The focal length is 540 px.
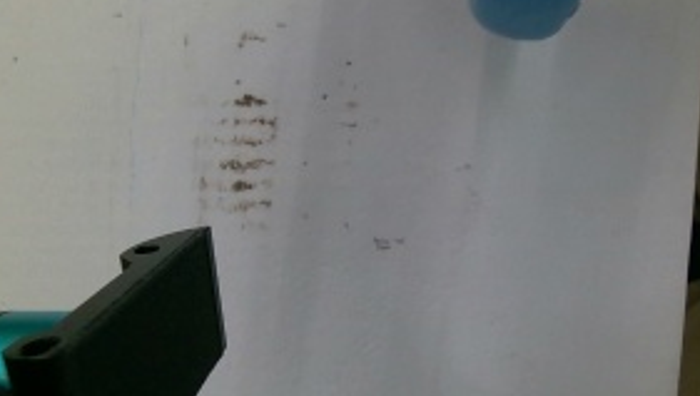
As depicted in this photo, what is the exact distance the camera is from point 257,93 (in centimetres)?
30.1

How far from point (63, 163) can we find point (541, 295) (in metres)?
0.266

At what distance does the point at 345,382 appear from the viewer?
0.284m

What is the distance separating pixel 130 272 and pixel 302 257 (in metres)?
0.208

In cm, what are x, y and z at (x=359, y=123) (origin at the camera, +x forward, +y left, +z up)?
(29.2, -0.6, 3.9)

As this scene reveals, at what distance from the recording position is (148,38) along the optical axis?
31.2 centimetres

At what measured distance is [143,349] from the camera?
0.080 meters

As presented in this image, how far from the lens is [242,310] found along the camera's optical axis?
0.294 metres

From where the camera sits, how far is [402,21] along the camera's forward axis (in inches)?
11.52

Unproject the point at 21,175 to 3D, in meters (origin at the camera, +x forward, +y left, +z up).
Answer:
(0.317, 0.175, 0.011)

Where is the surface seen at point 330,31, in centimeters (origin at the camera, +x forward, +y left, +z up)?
(29.8, 0.9, 8.8)

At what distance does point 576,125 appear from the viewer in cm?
27.5

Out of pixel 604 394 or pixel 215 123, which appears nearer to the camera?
pixel 604 394

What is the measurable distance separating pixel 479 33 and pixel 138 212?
0.206 meters

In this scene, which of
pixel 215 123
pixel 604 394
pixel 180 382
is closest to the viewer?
pixel 180 382

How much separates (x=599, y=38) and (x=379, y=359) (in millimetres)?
206

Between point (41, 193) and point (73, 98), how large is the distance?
5.4cm

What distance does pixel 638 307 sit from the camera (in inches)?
10.40

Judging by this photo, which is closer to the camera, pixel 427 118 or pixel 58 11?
pixel 427 118

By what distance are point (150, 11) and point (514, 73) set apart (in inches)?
7.77

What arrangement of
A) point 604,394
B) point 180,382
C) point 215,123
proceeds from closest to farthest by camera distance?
1. point 180,382
2. point 604,394
3. point 215,123

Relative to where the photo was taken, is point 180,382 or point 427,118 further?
point 427,118

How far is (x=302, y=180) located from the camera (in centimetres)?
29.4
